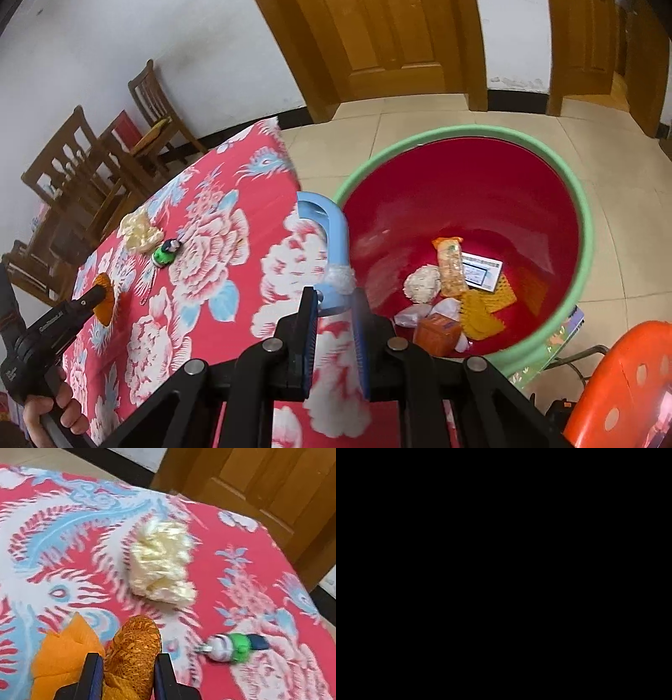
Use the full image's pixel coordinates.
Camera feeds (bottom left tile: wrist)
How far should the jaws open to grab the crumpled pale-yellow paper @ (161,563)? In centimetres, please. 4.0
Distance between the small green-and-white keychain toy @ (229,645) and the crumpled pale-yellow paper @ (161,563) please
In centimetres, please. 7.1
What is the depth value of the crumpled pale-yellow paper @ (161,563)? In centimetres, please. 18.6
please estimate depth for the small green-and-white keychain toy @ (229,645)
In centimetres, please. 18.6
